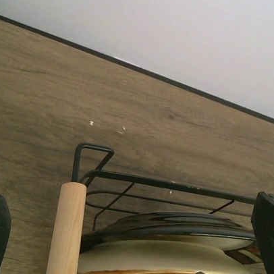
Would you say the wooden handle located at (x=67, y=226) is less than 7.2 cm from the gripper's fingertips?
Nope

